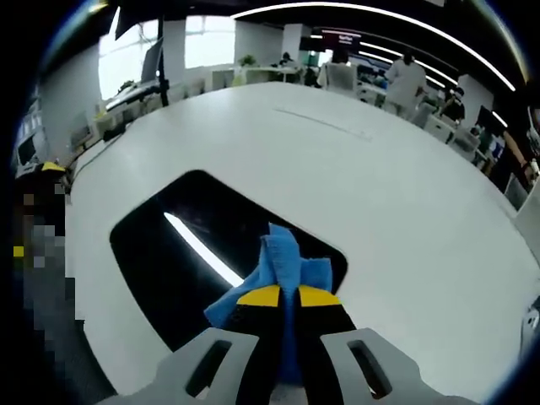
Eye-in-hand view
Would you say the surface at [362, 78] lies more than 260 centimetres from where the camera is? Write 1 for yes and 0 for no. 1
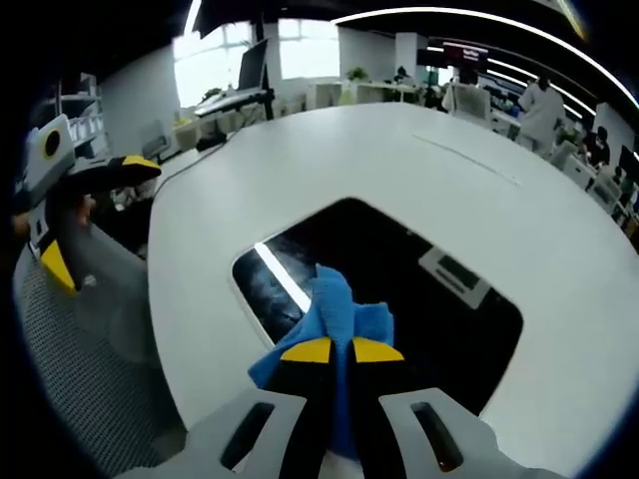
Would you say the surface at [266, 228] lies more than 12 centimetres from where the camera is? Write 1 for yes and 0 for no. 1
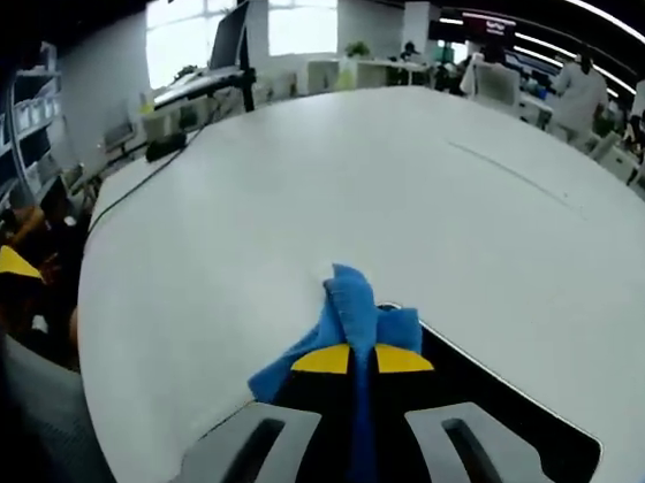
Would you say the surface at [510, 158] lies more than 80 centimetres from where the camera is? Write 1 for yes and 0 for no. 0
